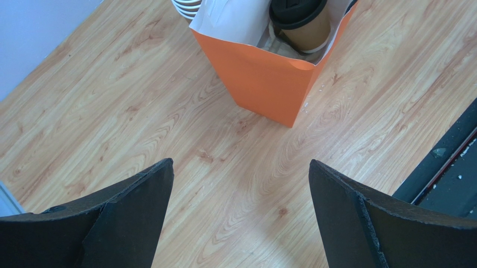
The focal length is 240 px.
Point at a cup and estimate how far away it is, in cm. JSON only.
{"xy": [299, 16], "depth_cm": 35.0}
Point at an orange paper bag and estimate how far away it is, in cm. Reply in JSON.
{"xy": [269, 79], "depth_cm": 27.0}
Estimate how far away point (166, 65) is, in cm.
49.5
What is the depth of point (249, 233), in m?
0.42
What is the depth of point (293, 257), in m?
0.41
